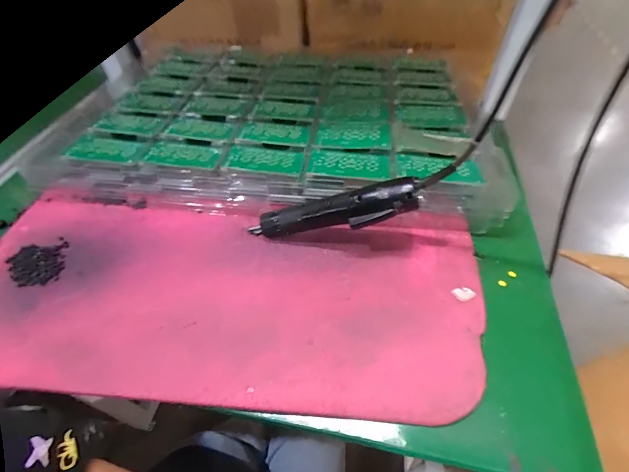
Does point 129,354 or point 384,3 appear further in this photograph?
point 384,3

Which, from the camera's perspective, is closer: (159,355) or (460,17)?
(159,355)

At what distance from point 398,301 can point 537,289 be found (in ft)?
0.541

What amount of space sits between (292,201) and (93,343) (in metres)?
0.278

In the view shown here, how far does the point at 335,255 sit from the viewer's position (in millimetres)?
425

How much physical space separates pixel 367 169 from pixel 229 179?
184 mm

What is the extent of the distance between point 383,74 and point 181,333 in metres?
0.527

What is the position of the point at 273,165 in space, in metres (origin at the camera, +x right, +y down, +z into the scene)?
(-0.056, -0.095, 0.460)

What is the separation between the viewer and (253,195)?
0.472 metres

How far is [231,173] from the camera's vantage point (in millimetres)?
455

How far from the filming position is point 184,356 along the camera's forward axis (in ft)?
1.159

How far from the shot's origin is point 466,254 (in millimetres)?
416

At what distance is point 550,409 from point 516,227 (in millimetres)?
229

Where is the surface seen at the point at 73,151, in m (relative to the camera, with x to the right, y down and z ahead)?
(-0.363, -0.127, 0.511)

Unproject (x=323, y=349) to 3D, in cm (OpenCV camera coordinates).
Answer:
(0.9, 11.8, 35.4)

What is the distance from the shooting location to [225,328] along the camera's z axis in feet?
1.218

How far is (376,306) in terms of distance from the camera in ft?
1.240

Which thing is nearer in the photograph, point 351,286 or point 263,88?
point 351,286

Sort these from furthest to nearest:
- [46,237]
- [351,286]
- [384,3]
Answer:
[384,3]
[46,237]
[351,286]

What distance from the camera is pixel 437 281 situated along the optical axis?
1.291 feet

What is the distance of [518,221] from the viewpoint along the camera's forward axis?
1.505 feet

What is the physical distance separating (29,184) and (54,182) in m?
0.046

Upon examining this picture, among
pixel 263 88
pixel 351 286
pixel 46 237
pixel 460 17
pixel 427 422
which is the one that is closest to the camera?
pixel 427 422
